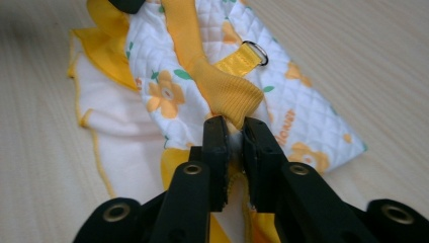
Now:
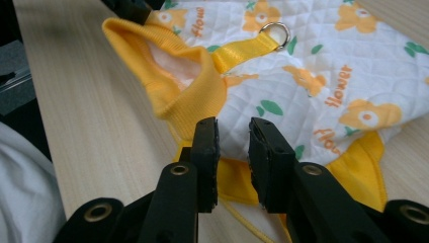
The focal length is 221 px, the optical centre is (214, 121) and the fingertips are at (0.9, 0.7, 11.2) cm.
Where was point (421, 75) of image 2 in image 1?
[341, 131]
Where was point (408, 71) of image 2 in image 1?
[333, 126]
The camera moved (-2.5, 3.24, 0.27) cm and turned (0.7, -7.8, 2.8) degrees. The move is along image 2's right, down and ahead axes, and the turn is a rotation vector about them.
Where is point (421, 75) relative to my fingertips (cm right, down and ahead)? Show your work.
Match in image 1: (341, 131)
Lens distortion: small
With the camera's turn undone = (341, 131) rotated by (-0.7, 7.8, -2.8) degrees = (385, 127)
Parallax in y = 127 - 75 = 52 px
Pixels from centre = 127 - 121 = 6 px
Depth = (focal length * move down - pixels from centre * move ahead) / parallax = (221 * 3.24 - 6 * 0.27) / 52 = (716.04 - 1.62) / 52 = 714.42 / 52 = 13.7 cm
Right of the camera ≈ 13.0 cm
Down from the camera ≈ -2.9 cm
From the fingertips = (right, down, depth) - fingertips = (13.0, -2.9, 13.7) - (0.9, 0.7, 11.2) = (12.1, -3.6, 2.5) cm
Between the fingers? no
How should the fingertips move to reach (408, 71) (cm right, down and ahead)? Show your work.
Match in image 1: (333, 126)
Lens distortion: small
With the camera's turn undone = (333, 126) rotated by (-0.7, 7.8, -2.8) degrees = (375, 122)
Parallax in y = 122 - 71 = 51 px
Pixels from centre = 122 - 121 = 1 px
Depth = (focal length * move down - pixels from centre * move ahead) / parallax = (221 * 3.24 - 1 * 0.27) / 51 = (716.04 - 0.27) / 51 = 715.77 / 51 = 14.0 cm
Right of the camera = (x - centre x) * depth / focal length = (408 - 214) * 14.0 / 221 = 12.3 cm
Down from the camera = (y - centre y) * depth / focal length = (71 - 121) * 14.0 / 221 = -3.2 cm
From the fingertips = (right, down, depth) - fingertips = (12.3, -3.2, 14.0) - (0.9, 0.7, 11.2) = (11.4, -3.9, 2.8) cm
Between the fingers? no
